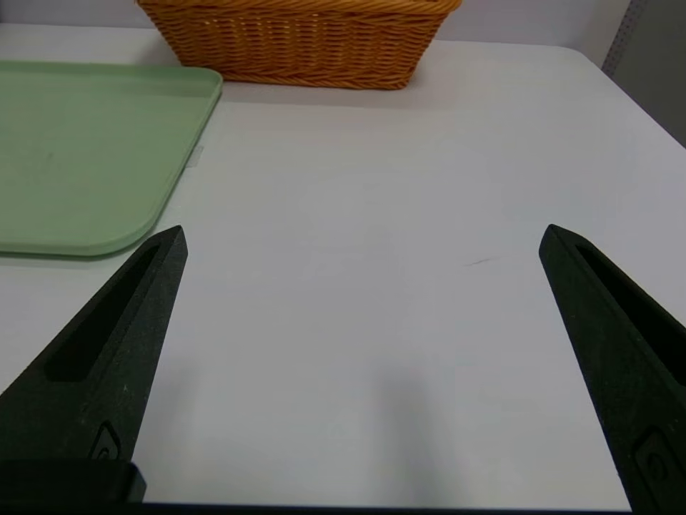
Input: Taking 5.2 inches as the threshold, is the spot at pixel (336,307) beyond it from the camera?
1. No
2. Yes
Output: 2.
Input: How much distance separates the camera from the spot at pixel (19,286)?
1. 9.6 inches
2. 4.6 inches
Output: 1.
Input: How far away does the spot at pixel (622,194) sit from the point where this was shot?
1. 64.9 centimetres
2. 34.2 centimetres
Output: 2.
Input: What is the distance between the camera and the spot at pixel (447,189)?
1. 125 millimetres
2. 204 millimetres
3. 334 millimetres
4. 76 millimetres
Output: 3.
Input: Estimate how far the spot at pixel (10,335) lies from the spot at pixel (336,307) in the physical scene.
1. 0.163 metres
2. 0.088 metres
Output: 1.
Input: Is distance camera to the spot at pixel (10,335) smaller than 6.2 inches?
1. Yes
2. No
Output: 2.
